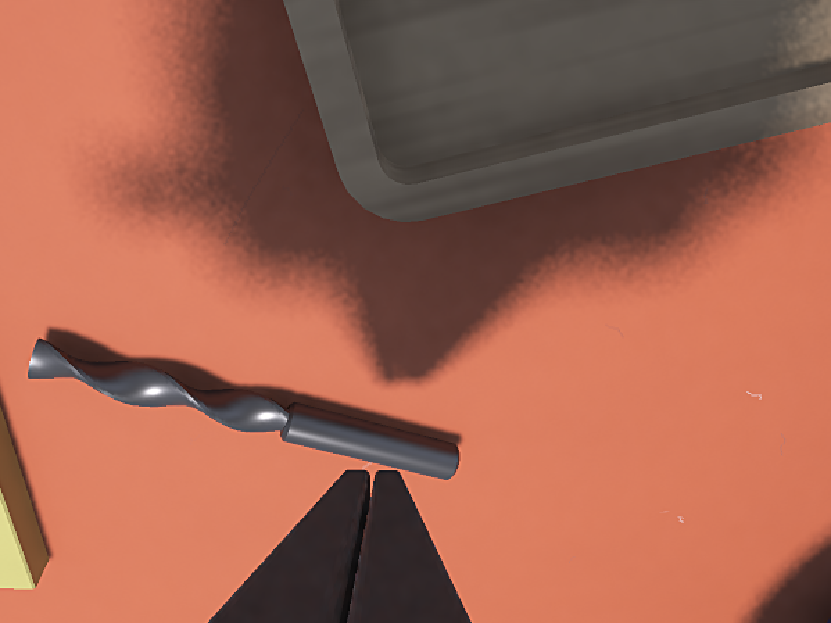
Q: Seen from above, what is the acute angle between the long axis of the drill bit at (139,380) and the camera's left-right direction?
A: 23°
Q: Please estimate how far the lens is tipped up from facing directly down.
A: 34°
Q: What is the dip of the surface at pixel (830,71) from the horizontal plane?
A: 90°
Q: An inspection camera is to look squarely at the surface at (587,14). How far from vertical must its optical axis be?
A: 0°
